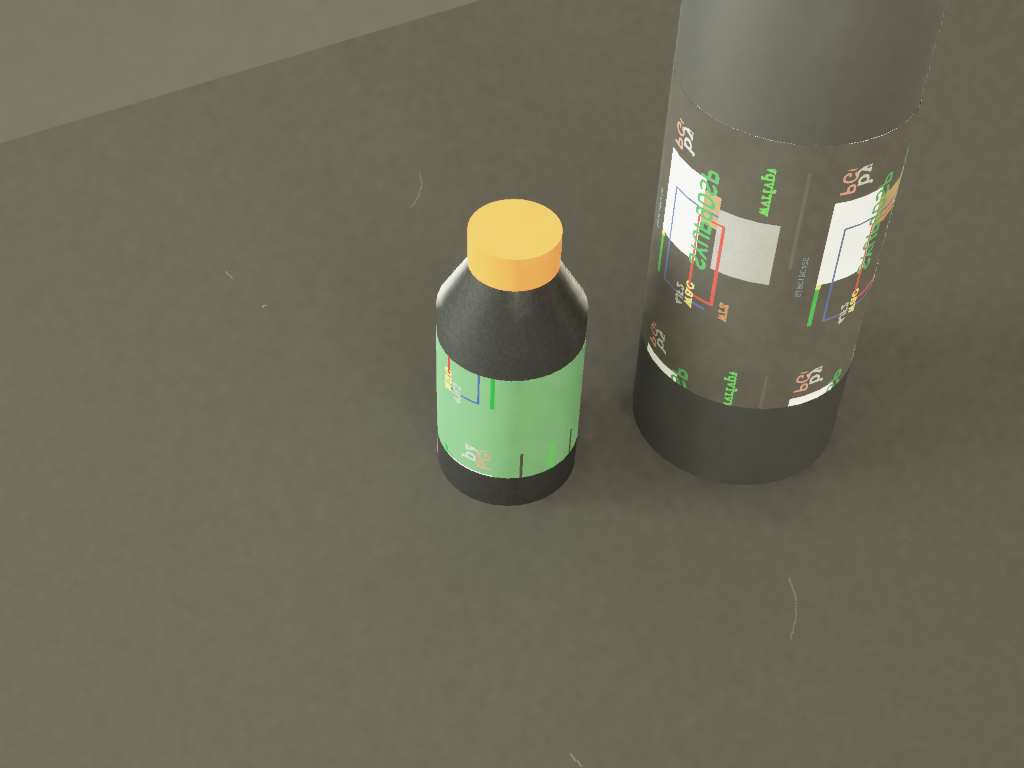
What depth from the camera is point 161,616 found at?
1.597ft

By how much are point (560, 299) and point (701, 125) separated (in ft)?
0.238

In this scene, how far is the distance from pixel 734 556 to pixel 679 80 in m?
0.166

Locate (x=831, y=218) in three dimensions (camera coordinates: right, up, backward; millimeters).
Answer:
(97, 50, -448)

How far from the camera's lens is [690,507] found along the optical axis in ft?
1.725

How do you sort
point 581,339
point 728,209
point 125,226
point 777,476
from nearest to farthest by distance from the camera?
point 728,209 → point 581,339 → point 777,476 → point 125,226

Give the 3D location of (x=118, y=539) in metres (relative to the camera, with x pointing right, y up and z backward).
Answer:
(-0.135, -0.053, -0.509)

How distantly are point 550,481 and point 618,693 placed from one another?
0.085 meters

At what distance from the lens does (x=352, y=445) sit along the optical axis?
0.542 meters

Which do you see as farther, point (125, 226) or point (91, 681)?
point (125, 226)

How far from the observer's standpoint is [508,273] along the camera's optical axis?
0.460 meters

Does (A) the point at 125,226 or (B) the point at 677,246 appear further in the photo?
(A) the point at 125,226

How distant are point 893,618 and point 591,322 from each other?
6.74 inches

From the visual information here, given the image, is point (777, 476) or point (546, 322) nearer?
point (546, 322)

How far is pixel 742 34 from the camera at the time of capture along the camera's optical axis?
1.349 feet

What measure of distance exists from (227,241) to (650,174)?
0.619 ft

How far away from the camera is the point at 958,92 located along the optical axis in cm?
71.4

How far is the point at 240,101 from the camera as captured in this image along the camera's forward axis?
2.269 ft

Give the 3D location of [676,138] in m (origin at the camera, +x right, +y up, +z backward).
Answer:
(0.051, 0.076, -0.458)

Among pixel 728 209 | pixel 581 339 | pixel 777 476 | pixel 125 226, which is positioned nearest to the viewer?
pixel 728 209

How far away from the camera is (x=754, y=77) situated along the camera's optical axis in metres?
0.417

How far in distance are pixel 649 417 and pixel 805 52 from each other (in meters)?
0.171

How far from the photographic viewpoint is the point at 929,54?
0.426 m
